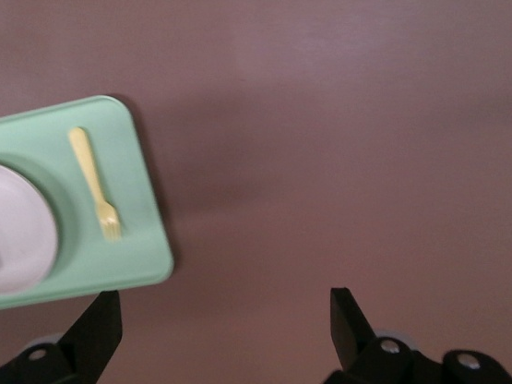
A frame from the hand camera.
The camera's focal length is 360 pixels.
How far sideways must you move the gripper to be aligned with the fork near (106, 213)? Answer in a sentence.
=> To be in line with the fork near (106, 213), the fingertips should slide 0.182 m to the left.
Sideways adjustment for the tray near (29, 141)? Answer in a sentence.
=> In the left-right direction, the tray near (29, 141) is displaced from the claw by 0.278 m to the left.
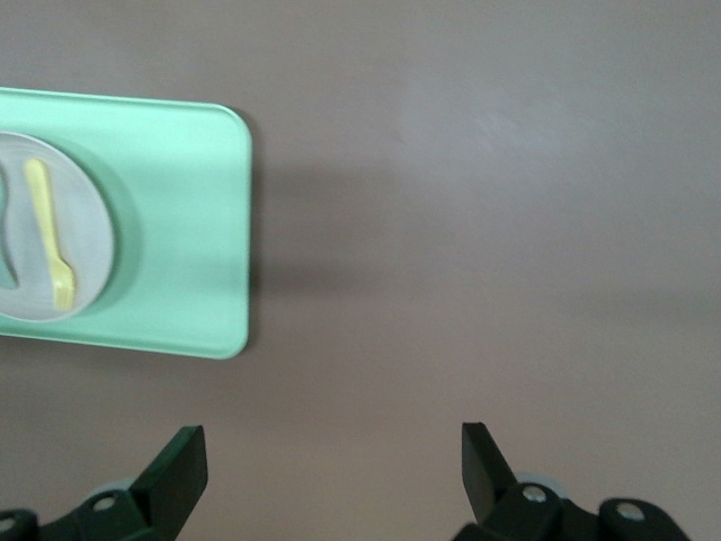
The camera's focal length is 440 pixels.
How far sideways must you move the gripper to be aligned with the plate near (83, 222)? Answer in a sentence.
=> To be in line with the plate near (83, 222), the fingertips should slide 0.282 m to the left.
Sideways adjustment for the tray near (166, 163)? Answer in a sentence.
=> In the left-right direction, the tray near (166, 163) is displaced from the claw by 0.186 m to the left.
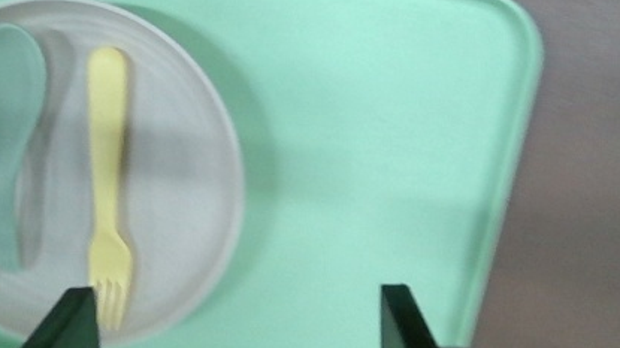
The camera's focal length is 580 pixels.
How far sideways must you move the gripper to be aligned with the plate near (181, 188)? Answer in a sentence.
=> To be in line with the plate near (181, 188), the fingertips should slide 0.042 m to the left.
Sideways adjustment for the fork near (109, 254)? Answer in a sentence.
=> In the left-right direction, the fork near (109, 254) is displaced from the claw by 0.084 m to the left.
